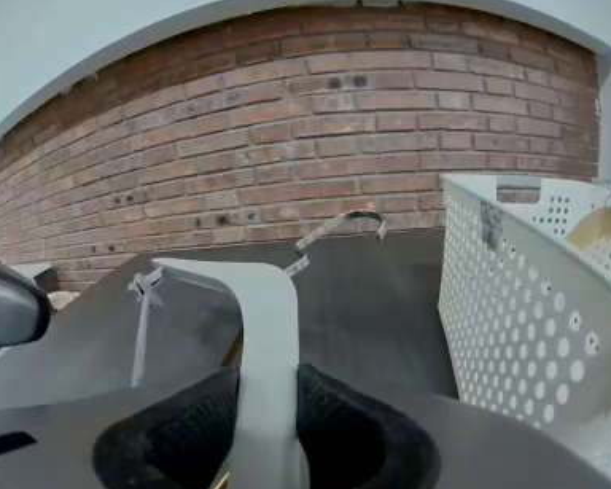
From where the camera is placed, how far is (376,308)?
0.406 m

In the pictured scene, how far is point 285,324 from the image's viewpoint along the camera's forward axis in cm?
12.9

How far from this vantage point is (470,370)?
21.3 centimetres

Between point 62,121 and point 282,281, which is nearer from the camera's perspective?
point 282,281

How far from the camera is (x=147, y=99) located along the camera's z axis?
1.953 feet

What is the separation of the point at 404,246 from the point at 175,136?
74.9 centimetres

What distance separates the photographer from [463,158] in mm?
669

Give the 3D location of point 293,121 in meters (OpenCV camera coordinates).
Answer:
(-0.027, -0.347, 0.639)

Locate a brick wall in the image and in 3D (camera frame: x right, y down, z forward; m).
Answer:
(288, 147), at (-0.044, -0.280, 0.664)

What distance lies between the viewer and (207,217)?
0.733m

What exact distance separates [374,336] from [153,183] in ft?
2.557

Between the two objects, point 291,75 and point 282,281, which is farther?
point 291,75

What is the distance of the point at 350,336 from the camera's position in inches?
13.66

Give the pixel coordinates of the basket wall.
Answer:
(530, 308)

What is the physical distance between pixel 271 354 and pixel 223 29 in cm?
82.7

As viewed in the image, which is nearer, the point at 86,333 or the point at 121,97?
the point at 86,333

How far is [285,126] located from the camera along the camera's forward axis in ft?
2.110

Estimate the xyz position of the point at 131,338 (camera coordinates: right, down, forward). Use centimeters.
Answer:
(-31.2, 17.4, 35.1)

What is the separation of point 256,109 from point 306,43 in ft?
0.770
